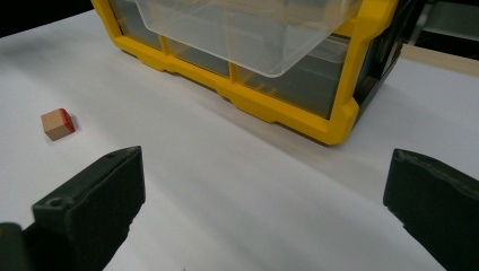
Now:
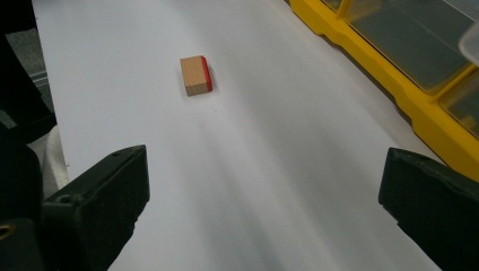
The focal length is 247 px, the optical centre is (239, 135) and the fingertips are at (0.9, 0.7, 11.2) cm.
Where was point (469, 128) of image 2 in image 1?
[260, 89]
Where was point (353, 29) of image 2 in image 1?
[178, 58]
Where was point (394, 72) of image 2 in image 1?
[207, 73]
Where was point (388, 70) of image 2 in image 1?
[203, 74]
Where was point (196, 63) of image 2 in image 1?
[55, 114]
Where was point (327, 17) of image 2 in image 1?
[159, 56]
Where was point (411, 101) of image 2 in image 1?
[221, 86]
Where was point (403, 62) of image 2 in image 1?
[209, 65]
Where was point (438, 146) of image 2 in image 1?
[251, 109]
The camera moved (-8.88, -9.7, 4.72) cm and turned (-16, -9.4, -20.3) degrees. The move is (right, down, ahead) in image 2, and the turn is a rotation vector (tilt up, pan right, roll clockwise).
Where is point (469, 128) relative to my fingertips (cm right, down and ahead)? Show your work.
In image 1: (260, 89)
Lens distortion: small
Without the rotation = (260, 89) rotated by (16, 9.4, 20.3) degrees = (335, 30)
Disparity in x = 335 - 469 = -134 px
Pixels from centre = 335 - 239 = 96 px
Depth = (focal length * move right - pixels from centre * move ahead) / disparity = (247 * (-8.88) - 96 * 4.72) / (-134) = (-2193.36 - 453.12) / (-134) = -2646.48 / (-134) = 19.7 cm
Right of the camera ≈ 18.6 cm
Down from the camera ≈ -0.6 cm
From the fingertips = (right, down, depth) - fingertips = (18.6, -0.6, 19.7) - (0.9, 0.7, 11.2) = (17.7, -1.3, 8.5) cm
Between the fingers? no
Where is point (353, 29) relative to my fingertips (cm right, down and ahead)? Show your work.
In image 1: (178, 58)
Lens distortion: small
Without the rotation = (178, 58) rotated by (16, 9.4, 20.3) degrees = (261, -36)
Disparity in x = 261 - 353 = -92 px
Pixels from centre = 261 - 239 = 22 px
Depth = (focal length * move right - pixels from centre * move ahead) / disparity = (247 * (-8.88) - 22 * 4.72) / (-92) = (-2193.36 - 103.84) / (-92) = -2297.2 / (-92) = 25.0 cm
Right of the camera ≈ 11.6 cm
Down from the camera ≈ -10.8 cm
From the fingertips = (right, down, depth) - fingertips = (11.6, -10.8, 25.0) - (0.9, 0.7, 11.2) = (10.7, -11.5, 13.8) cm
Between the fingers? no
